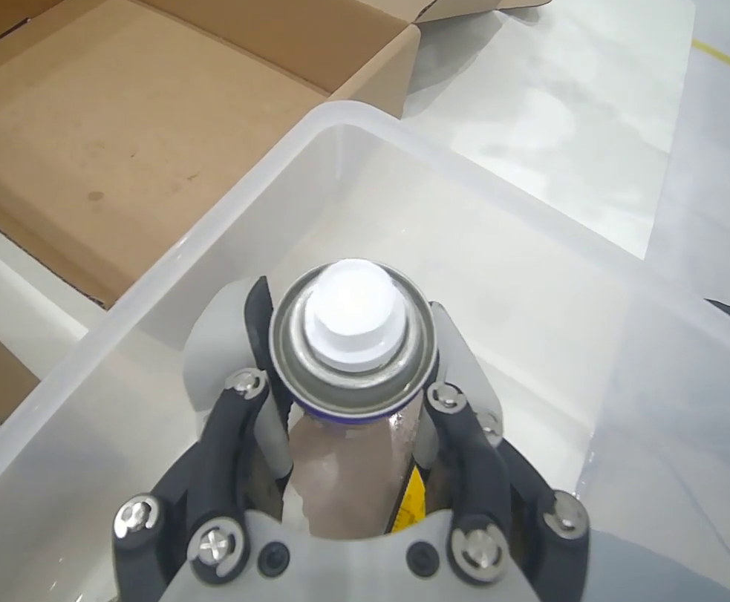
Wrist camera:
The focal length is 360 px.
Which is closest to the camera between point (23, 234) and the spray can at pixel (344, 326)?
The spray can at pixel (344, 326)
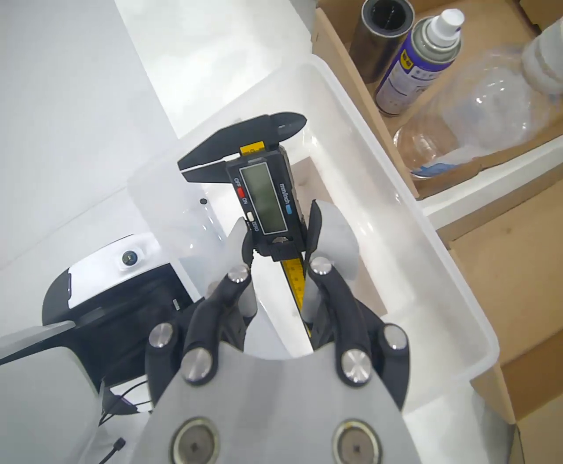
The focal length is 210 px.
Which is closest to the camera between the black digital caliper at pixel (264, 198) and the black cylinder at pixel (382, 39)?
The black digital caliper
